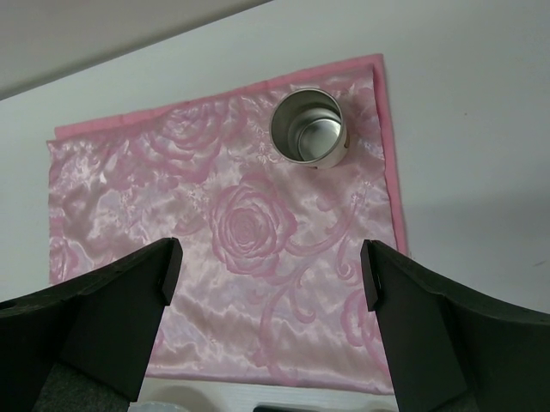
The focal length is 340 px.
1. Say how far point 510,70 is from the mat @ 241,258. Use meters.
Around 0.376 m.
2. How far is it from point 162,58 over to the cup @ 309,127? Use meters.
I'd say 0.265 m.
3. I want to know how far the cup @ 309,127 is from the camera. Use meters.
That's 0.413 m.
